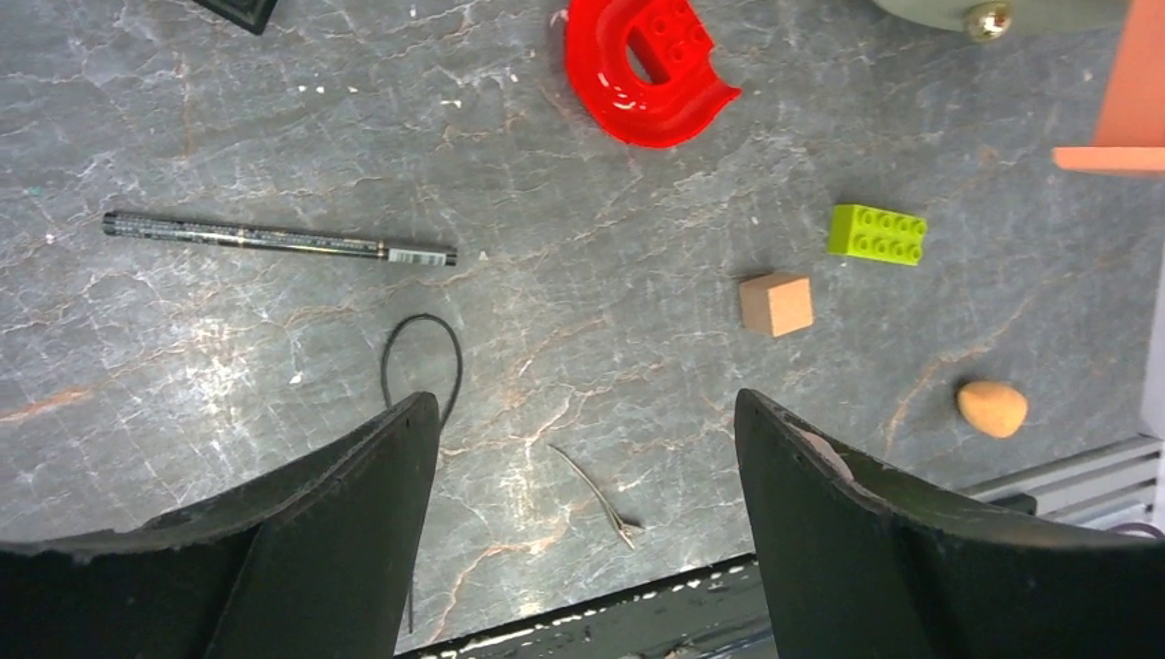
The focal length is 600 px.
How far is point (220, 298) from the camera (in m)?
0.261
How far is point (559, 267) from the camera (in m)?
0.319
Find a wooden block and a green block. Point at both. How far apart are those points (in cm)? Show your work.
Wooden block: pixel (774, 294), depth ≈ 34.1 cm
Green block: pixel (875, 234), depth ≈ 37.7 cm
Offset in the image plane ≈ 8.6 cm
Depth offset = 37.7 - 34.1 = 3.6 cm
Total distance = sqrt(offset in the image plane^2 + depth offset^2) = sqrt(8.6^2 + 3.6^2) = 9.3 cm
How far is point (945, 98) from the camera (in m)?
0.407
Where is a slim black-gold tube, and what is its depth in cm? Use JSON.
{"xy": [135, 225], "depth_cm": 23.7}
